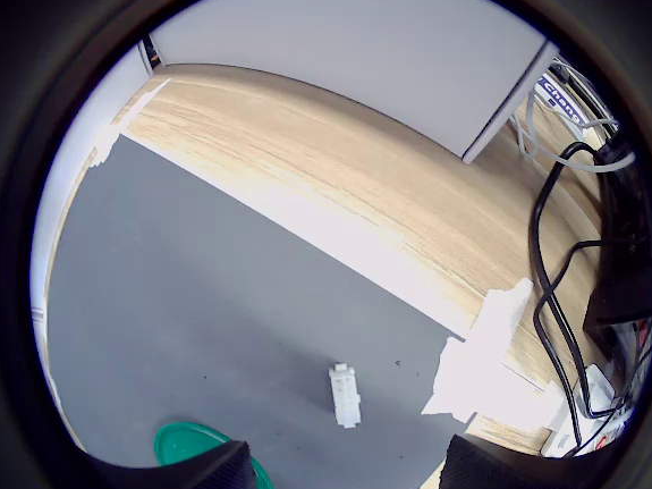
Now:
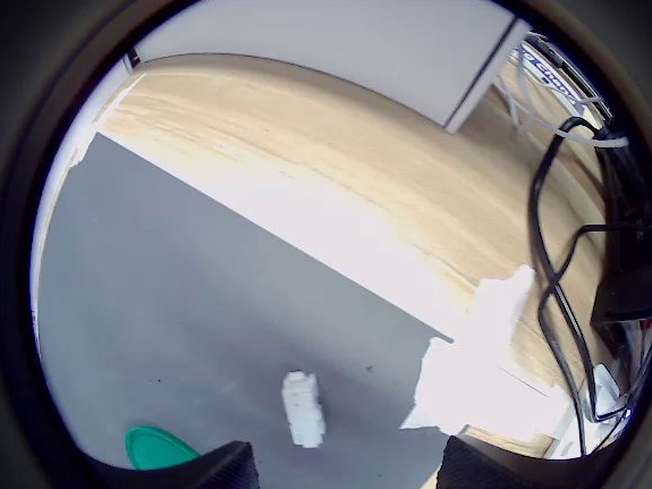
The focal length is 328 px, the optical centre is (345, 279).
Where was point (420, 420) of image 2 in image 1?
[435, 407]
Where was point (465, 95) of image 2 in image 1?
[480, 132]
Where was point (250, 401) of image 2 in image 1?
[294, 391]
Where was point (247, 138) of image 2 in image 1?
[291, 162]
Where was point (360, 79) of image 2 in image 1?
[389, 111]
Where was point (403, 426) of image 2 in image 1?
[423, 411]
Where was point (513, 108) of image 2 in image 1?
[520, 136]
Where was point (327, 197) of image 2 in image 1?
[364, 220]
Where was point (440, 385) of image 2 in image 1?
[454, 377]
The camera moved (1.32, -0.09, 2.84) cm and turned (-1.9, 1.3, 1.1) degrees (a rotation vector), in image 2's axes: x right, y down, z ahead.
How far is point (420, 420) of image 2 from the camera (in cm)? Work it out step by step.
In image 1: (435, 407)
Lens distortion: too large to triangulate
Depth by eye: about 12.7 cm
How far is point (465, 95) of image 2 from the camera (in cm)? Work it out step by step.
In image 1: (480, 132)
Lens distortion: too large to triangulate
Depth by eye: about 11.1 cm
